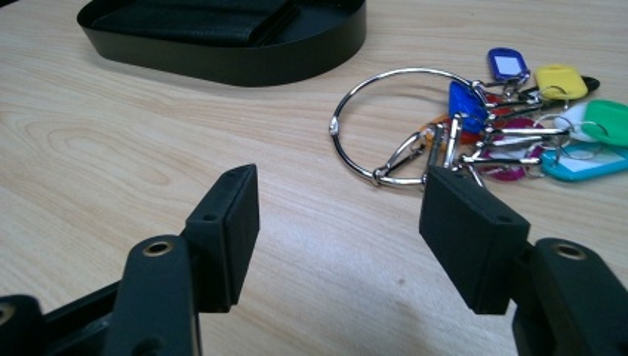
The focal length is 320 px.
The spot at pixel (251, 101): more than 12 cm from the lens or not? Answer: yes
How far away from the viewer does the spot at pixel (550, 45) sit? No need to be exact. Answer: 23 cm
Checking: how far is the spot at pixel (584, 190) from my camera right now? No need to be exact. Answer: 14 cm
